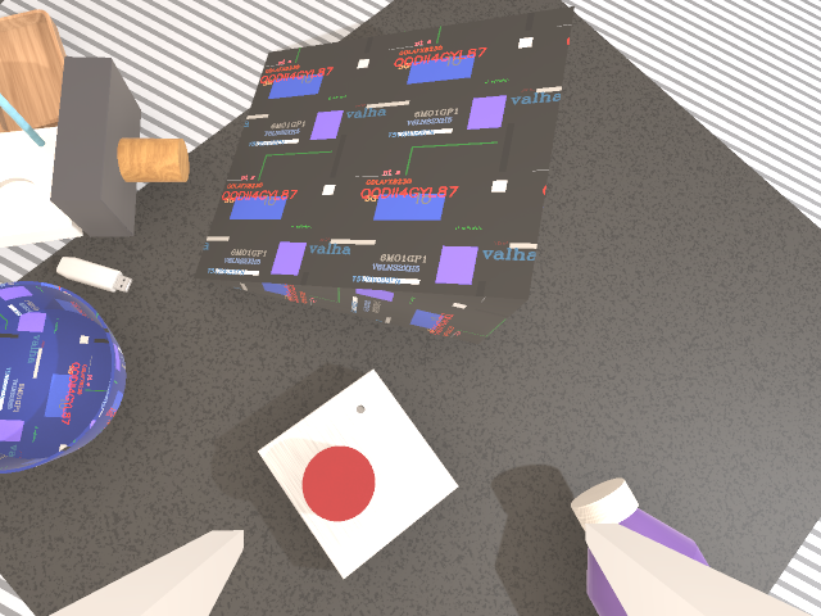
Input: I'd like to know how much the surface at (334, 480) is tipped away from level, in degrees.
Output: Around 0°.
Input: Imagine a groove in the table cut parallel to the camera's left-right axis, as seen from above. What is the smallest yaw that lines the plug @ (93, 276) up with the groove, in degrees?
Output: Around 16°.
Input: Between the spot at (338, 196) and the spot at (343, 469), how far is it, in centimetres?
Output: Around 13.9 centimeters.
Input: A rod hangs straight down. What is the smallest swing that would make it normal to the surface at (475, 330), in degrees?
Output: Around 90°.
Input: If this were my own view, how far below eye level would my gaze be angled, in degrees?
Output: Around 74°.
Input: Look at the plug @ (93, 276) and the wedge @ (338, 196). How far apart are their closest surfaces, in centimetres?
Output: Around 3.2 centimeters.
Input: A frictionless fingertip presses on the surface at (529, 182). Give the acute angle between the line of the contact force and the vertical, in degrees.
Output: Around 30°.
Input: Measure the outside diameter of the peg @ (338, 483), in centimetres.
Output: Around 3.4 centimeters.
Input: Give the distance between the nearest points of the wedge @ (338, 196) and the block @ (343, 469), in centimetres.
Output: Around 3.1 centimeters.
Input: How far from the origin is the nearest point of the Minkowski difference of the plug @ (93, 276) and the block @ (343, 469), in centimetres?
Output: Around 11.6 centimeters.
